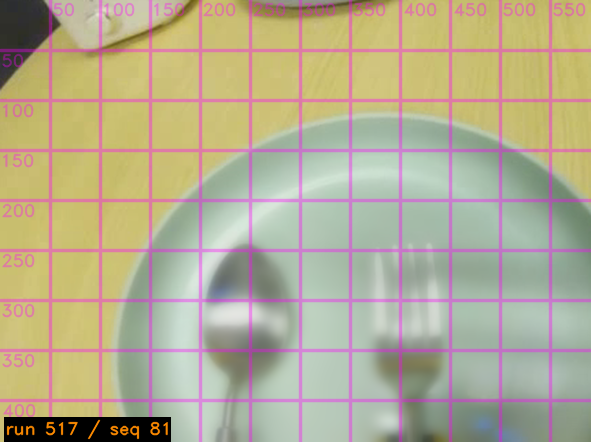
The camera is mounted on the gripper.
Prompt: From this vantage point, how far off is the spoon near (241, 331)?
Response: Roughly 17.4 centimetres.

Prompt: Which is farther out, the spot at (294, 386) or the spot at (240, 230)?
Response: The spot at (240, 230) is farther.

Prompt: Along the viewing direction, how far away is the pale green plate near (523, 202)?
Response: 16.5 centimetres, roughly.

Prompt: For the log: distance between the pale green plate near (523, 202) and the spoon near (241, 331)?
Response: ~13.1 centimetres

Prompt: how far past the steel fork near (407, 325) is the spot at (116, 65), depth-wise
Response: The spot at (116, 65) is 20.2 centimetres farther back.

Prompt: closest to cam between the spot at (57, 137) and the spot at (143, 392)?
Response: The nearer one is the spot at (143, 392).

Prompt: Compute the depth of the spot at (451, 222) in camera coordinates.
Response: Depth: 17.7 centimetres.

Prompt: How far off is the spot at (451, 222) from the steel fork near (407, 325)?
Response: Close to 5.4 centimetres.

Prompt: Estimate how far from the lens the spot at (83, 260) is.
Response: Its depth is about 24.1 centimetres.

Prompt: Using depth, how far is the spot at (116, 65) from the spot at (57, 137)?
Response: It comes to 9.4 centimetres.

